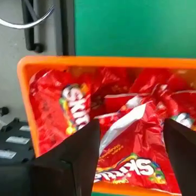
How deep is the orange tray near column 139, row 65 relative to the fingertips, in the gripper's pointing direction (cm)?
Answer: 0.8 cm.
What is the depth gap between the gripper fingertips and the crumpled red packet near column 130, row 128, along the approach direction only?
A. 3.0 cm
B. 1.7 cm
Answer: B.
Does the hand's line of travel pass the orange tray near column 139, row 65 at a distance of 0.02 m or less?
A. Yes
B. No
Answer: B.
